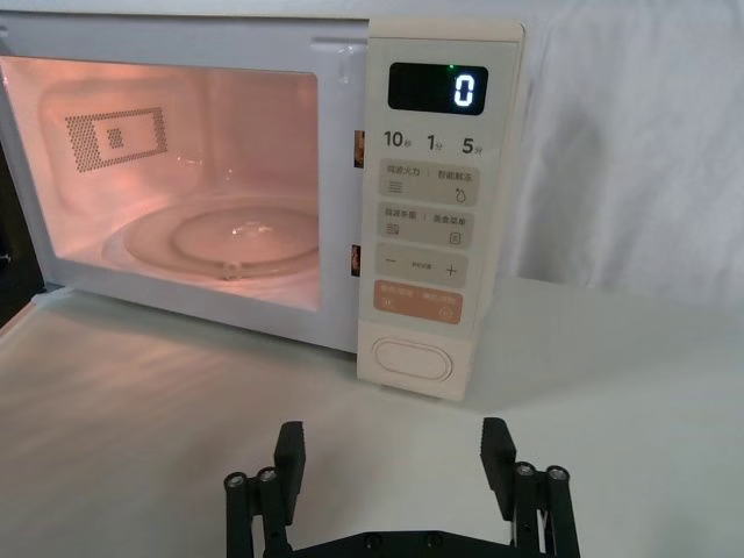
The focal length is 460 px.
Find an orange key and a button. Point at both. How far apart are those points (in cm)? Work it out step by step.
Orange key: at (419, 303), depth ≈ 30.2 cm
Button: at (412, 357), depth ≈ 32.2 cm
Difference across the image ≈ 3.9 cm
Depth difference = 32.2 - 30.2 = 2.0 cm
Total distance = sqrt(difference across the image^2 + depth difference^2) = sqrt(3.9^2 + 2.0^2) = 4.4 cm
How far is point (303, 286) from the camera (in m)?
0.400
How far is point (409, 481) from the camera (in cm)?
28.3
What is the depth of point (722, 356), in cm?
41.7
